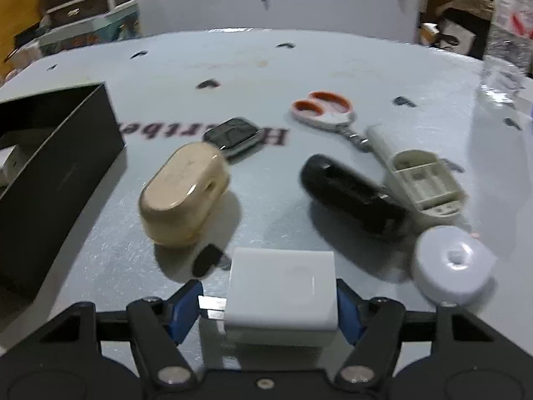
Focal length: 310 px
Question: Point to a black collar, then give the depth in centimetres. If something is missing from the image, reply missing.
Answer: missing

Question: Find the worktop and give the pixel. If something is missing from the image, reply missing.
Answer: column 345, row 55

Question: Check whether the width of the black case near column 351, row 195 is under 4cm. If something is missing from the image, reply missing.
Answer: Yep

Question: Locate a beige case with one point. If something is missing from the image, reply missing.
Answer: column 184, row 193

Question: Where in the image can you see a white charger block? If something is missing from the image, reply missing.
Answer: column 283, row 288

